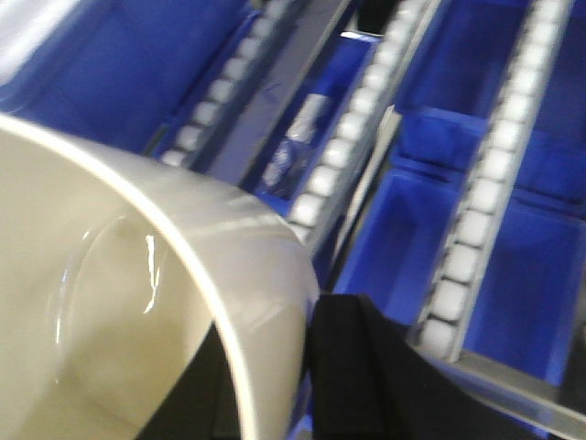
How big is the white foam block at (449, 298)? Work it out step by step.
Actual size: about 3.0 cm
Edge pixels: (443, 318), (454, 282)
Size in the image = sqrt((454 - 443)^2 + (318 - 282)^2) = 38 px
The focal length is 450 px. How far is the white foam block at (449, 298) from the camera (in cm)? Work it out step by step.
Distance = focal length * actual size / size in the image = 450 * 3.0 / 38 = 35.5 cm
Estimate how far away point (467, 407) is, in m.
0.069
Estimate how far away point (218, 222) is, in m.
0.095
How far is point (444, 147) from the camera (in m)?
0.811
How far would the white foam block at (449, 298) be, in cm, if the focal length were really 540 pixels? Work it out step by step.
Distance = focal length * actual size / size in the image = 540 * 3.0 / 38 = 42.6 cm
